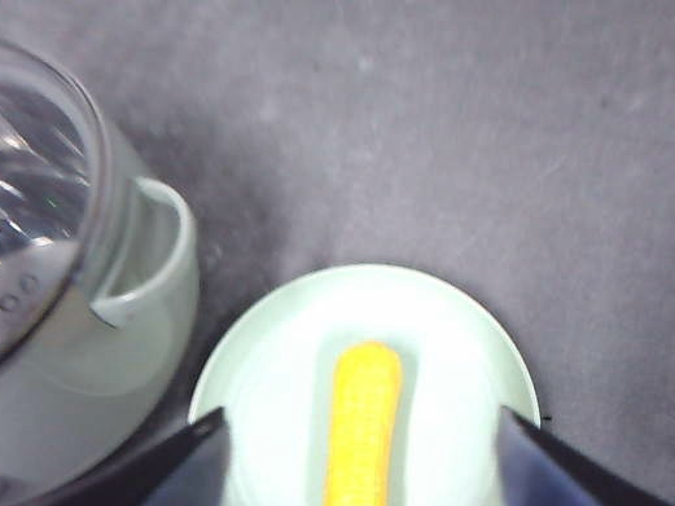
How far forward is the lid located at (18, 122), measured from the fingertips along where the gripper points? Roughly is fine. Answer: 25 cm
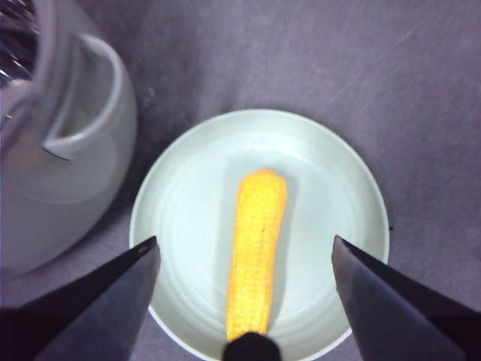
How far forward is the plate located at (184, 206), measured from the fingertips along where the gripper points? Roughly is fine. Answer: 15 cm
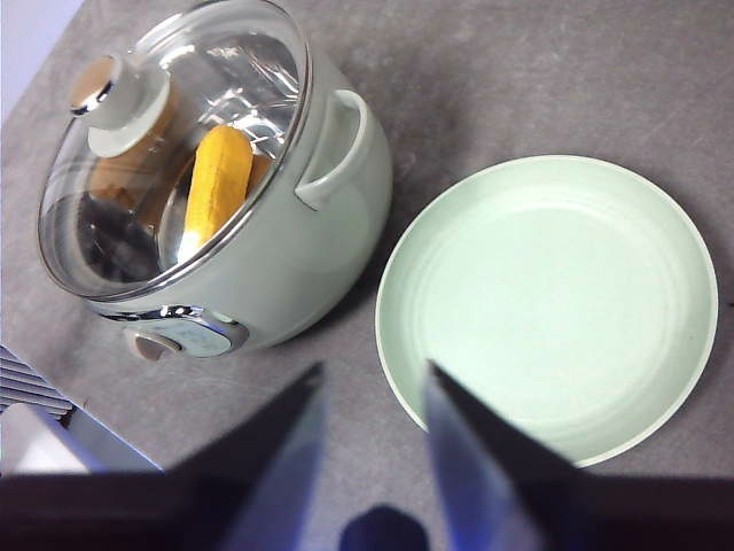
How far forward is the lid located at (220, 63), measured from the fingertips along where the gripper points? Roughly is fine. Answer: 34 cm
